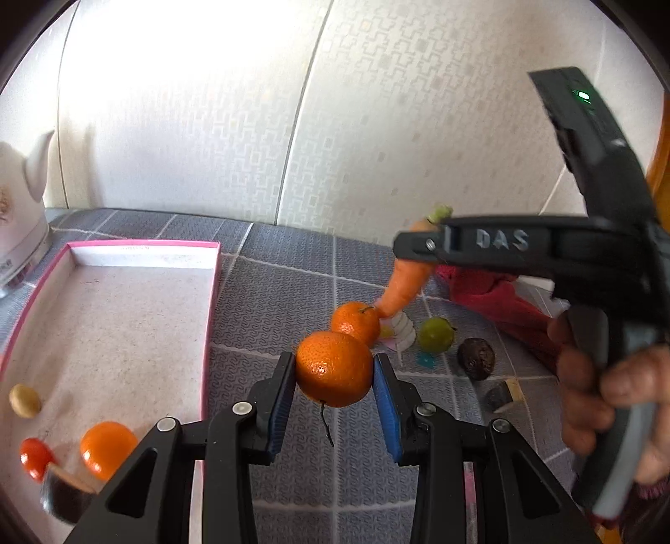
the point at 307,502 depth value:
4.4 in.
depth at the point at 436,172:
10.8 in.
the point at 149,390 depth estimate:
5.1 in.
